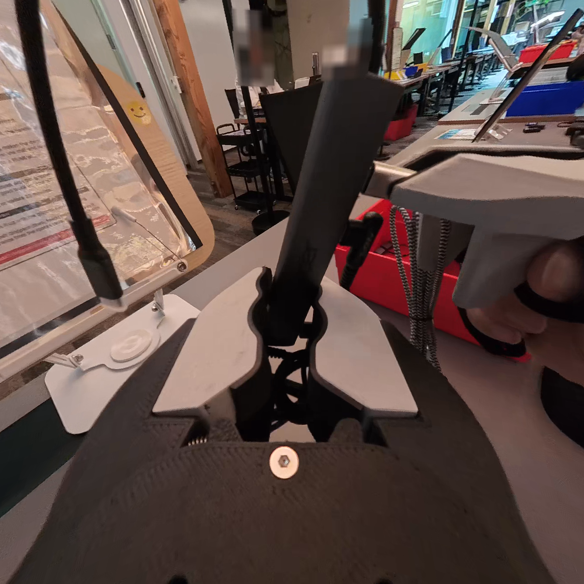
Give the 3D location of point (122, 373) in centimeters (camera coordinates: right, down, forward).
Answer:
(-25.1, 12.0, 36.3)

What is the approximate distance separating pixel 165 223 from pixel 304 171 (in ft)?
0.930

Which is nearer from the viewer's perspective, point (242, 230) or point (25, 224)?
point (25, 224)

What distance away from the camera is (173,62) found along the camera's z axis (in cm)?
221.1

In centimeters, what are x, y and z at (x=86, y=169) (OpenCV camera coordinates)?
(-21.4, -12.7, 25.5)

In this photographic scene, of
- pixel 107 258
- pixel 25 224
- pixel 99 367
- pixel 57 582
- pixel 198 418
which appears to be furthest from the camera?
pixel 99 367

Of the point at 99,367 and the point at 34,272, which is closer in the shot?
the point at 34,272

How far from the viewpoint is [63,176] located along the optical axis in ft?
0.271

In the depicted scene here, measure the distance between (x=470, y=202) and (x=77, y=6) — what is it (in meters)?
4.554

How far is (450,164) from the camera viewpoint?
77mm

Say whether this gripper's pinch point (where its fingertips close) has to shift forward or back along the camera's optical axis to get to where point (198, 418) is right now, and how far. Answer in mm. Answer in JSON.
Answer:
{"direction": "back", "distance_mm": 81}

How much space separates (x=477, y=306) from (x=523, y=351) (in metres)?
0.074

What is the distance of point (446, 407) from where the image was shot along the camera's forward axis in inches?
2.51

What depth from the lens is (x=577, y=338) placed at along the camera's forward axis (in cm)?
12.2

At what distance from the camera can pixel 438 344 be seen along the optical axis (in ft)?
1.117

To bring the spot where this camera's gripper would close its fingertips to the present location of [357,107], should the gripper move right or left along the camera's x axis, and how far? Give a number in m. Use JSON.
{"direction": "right", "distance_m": 0.018}

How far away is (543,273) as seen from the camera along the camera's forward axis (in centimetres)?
8.8

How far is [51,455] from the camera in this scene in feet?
0.955

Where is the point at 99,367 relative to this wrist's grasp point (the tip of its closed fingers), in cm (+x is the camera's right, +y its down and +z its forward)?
(-29.4, 12.5, 23.2)

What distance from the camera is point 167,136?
344.2 centimetres

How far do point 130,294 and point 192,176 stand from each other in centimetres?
433.8

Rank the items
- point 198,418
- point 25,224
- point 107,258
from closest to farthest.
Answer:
point 198,418
point 107,258
point 25,224

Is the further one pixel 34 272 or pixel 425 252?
pixel 34 272

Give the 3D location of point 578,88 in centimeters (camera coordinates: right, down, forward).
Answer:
(129.7, -92.2, 110.8)

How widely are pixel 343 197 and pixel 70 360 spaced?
0.445m

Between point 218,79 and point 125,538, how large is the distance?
5644 mm

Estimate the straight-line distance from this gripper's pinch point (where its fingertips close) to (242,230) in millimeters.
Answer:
2238
